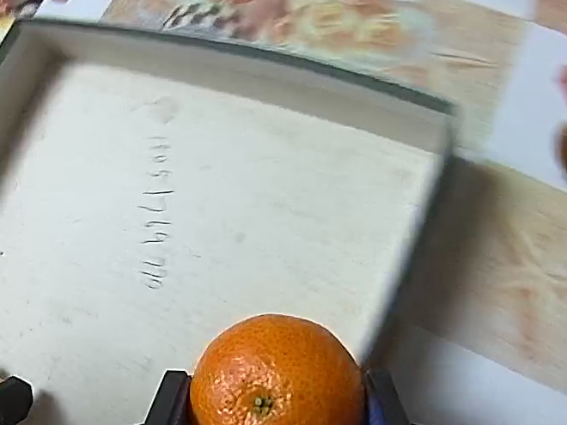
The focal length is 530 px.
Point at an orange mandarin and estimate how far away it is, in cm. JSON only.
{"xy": [277, 411], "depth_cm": 10.0}
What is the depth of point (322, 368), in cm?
10.4
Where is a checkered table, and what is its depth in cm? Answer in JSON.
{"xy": [502, 321], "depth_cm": 16.0}
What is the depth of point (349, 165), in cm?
18.5
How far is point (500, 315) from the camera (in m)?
0.160
